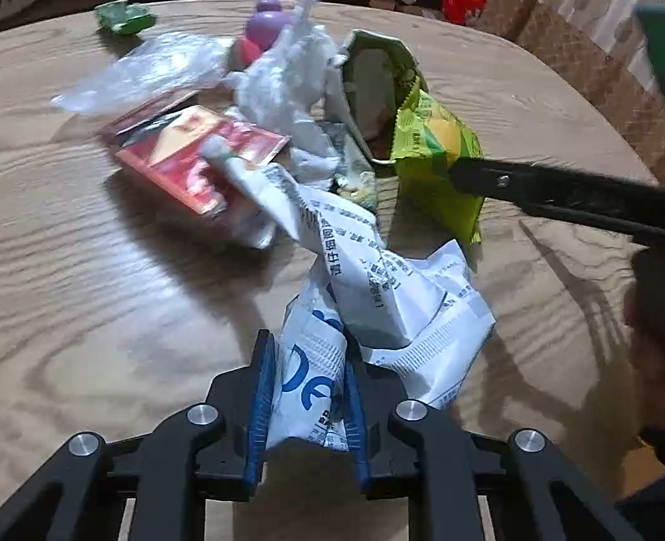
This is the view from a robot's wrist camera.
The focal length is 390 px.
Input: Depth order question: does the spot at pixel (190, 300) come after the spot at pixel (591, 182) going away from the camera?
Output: yep
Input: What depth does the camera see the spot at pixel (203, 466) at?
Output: roughly 6.6 cm
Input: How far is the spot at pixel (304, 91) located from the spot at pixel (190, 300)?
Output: roughly 12.7 cm
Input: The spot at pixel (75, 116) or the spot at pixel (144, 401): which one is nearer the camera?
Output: the spot at pixel (144, 401)
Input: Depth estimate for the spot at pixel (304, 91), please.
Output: roughly 19.8 cm
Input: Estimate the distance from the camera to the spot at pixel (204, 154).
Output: roughly 15.3 cm
